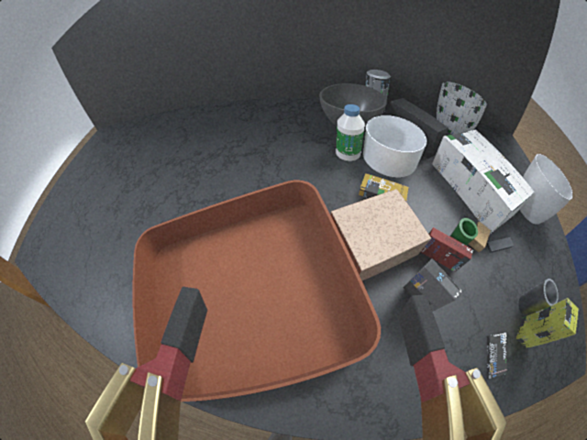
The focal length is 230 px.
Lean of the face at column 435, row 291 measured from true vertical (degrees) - 0°
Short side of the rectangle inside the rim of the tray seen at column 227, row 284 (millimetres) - 280 millimetres
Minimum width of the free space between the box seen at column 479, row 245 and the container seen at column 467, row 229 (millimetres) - 6 millimetres
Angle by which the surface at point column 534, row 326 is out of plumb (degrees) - 0°
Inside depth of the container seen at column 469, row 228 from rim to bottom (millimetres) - 43 millimetres
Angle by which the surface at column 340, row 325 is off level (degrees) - 0°
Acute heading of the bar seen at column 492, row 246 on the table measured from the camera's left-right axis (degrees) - 2°
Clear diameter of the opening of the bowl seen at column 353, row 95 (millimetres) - 161 millimetres
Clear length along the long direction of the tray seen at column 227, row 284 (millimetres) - 326 millimetres
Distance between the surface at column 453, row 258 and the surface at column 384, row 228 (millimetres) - 136 millimetres
